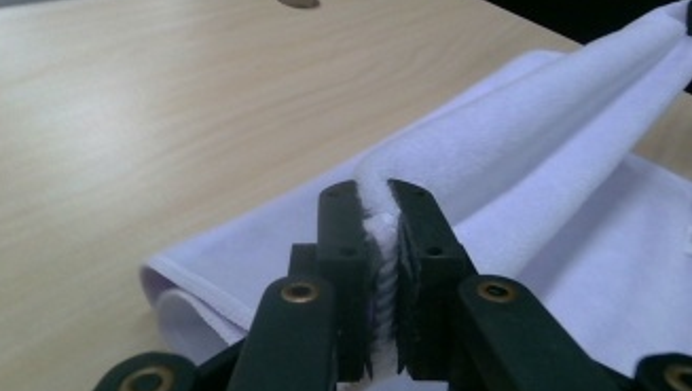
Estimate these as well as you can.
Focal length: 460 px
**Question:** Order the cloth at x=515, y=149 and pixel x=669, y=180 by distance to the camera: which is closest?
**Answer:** the cloth at x=515, y=149

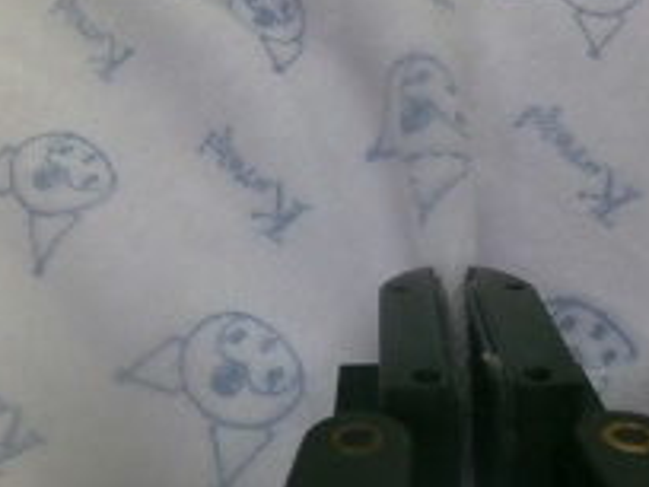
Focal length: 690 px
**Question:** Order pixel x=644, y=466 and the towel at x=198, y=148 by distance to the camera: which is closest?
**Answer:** pixel x=644, y=466

